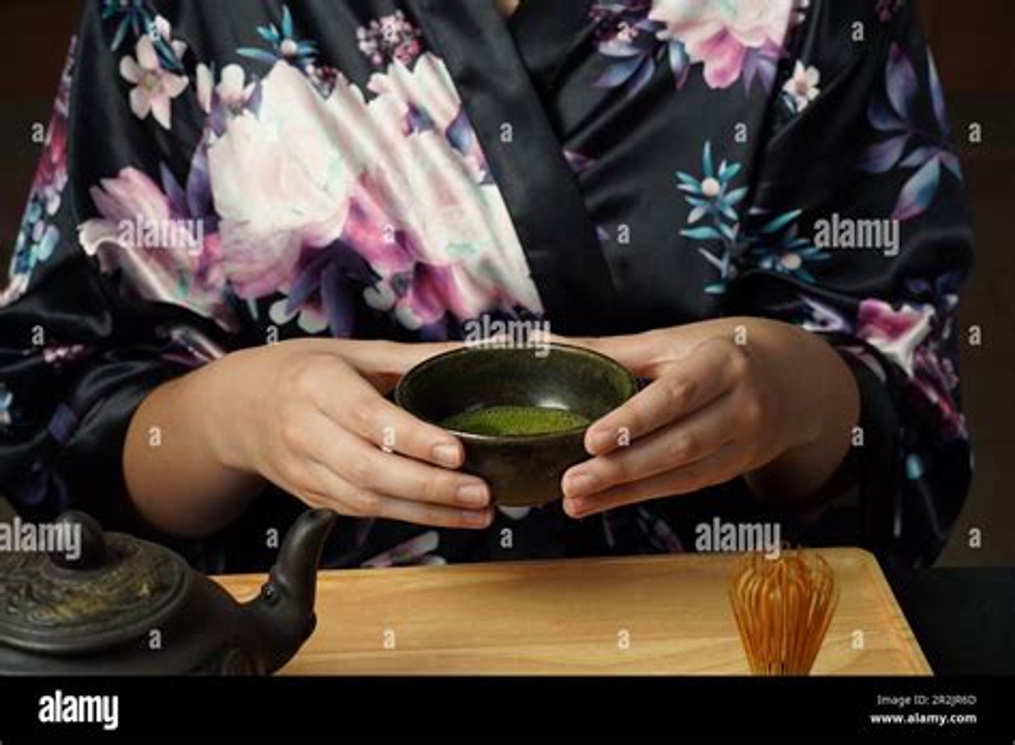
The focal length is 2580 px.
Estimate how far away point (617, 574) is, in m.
1.26
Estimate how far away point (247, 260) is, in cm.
136.6
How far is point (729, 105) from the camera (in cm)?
135.8
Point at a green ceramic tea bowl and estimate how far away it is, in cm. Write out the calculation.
Position in the image: (517, 412)
Endpoints: (395, 399), (630, 397)
Size in the image = √((630 − 395)² + (399 − 397)²) = 235 px
True size ≈ 11.1 cm
Distance = focal length × true size ÷ size in the image = 2580 × 11.1 ÷ 235 = 121.9 cm
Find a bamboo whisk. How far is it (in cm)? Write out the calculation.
Position in the image: (782, 611)
Endpoints: (776, 673), (791, 551)
Size in the image = √((791 − 776)² + (673 − 551)²) = 123 px
True size ≈ 5.6 cm
Distance = focal length × true size ÷ size in the image = 2580 × 5.6 ÷ 123 = 117.5 cm
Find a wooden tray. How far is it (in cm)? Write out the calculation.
Position in the image: (574, 619)
Endpoints: (221, 581), (902, 619)
Size in the image = √((902 − 221)² + (619 − 581)²) = 682 px
True size ≈ 32.3 cm
Distance = focal length × true size ÷ size in the image = 2580 × 32.3 ÷ 682 = 122.2 cm
